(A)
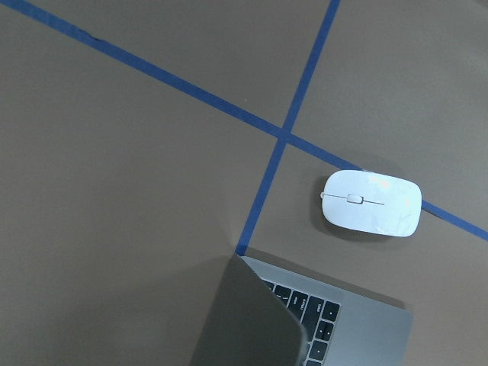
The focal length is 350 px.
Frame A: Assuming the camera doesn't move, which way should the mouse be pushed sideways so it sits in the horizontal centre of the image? left
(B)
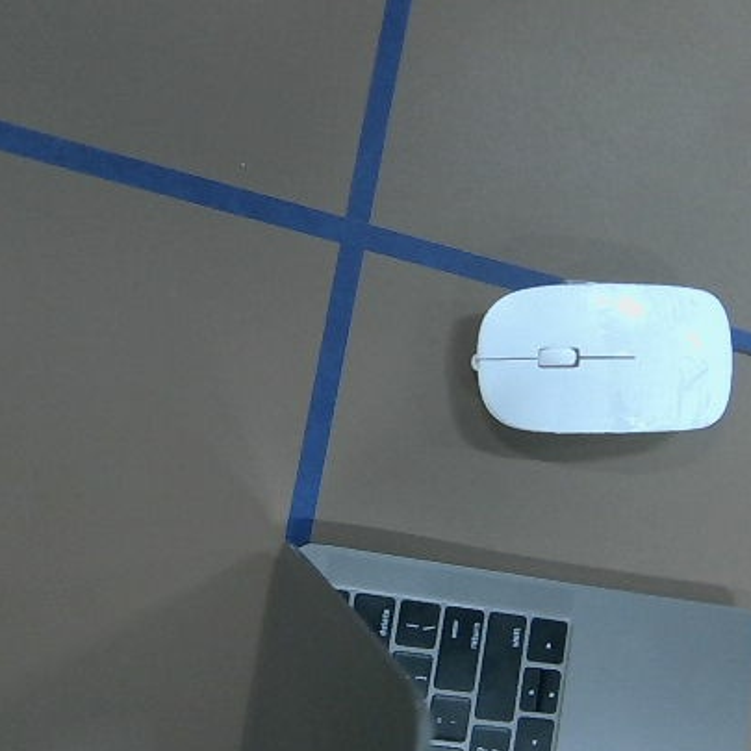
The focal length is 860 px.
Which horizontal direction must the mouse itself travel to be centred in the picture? left
